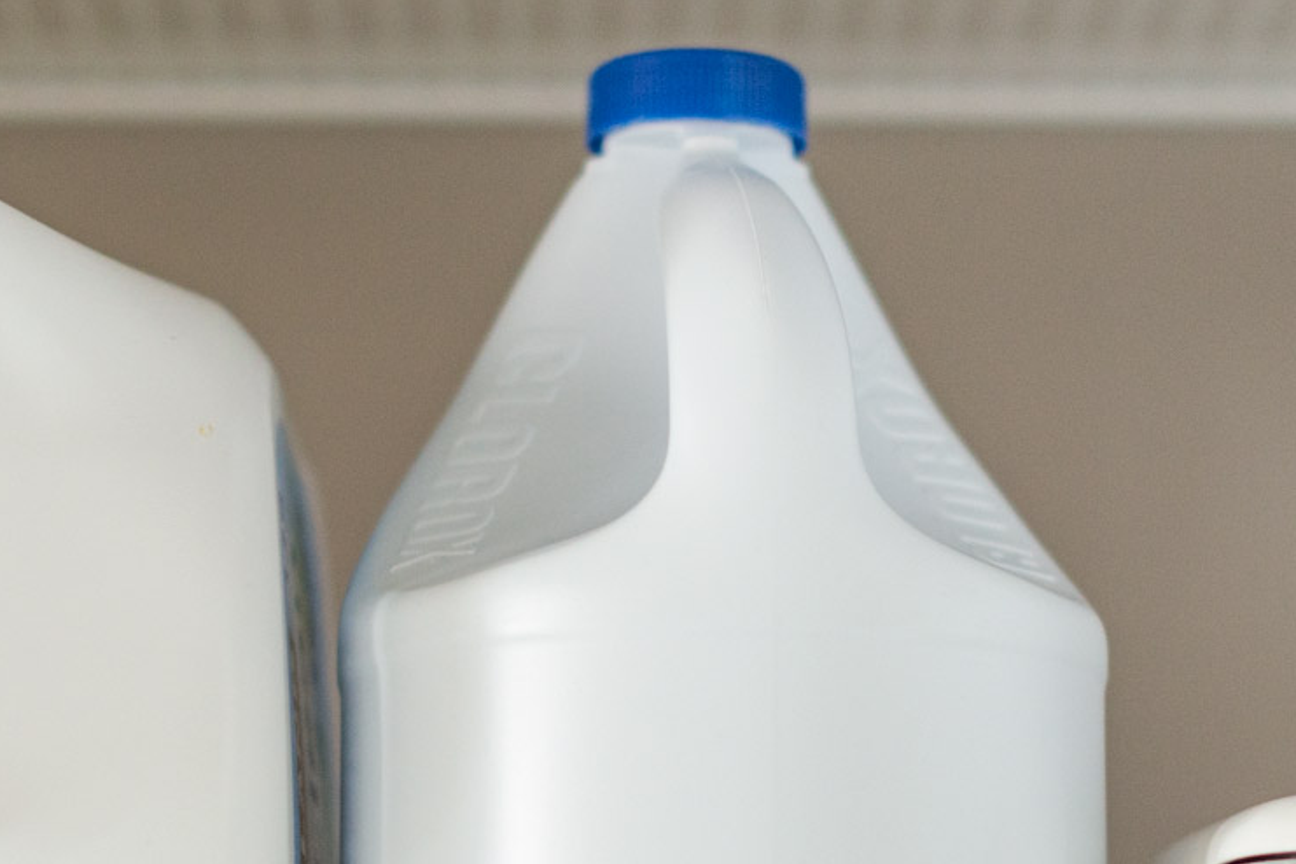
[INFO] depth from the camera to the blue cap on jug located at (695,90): 0.779 metres
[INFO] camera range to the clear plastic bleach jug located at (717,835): 0.701 metres
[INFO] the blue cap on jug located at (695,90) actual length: 0.048 metres
